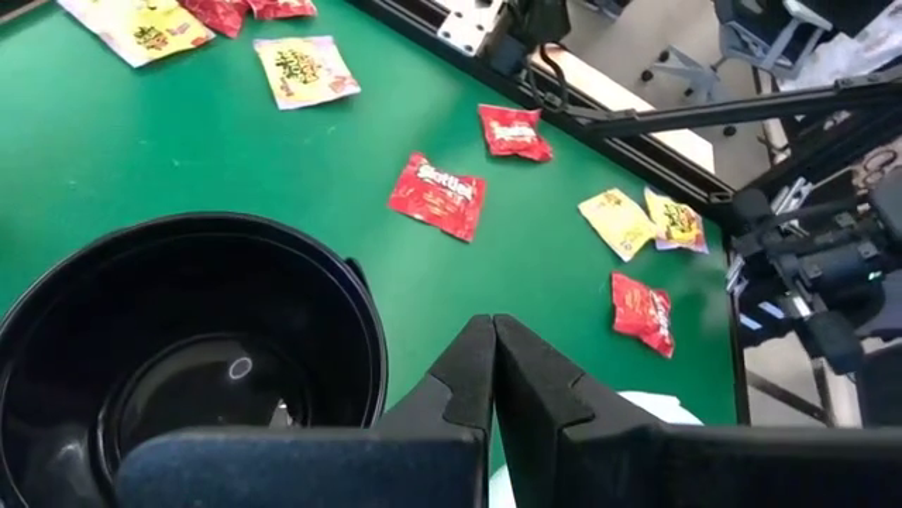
1. How wide must the gripper open to fit around the yellow candy packet @ column 612, row 212? In centimetres, please. Format: JSON
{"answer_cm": 7}
2. Need the red candy packet @ column 437, row 196's length. In centimetres, please. Format: JSON
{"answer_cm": 8}
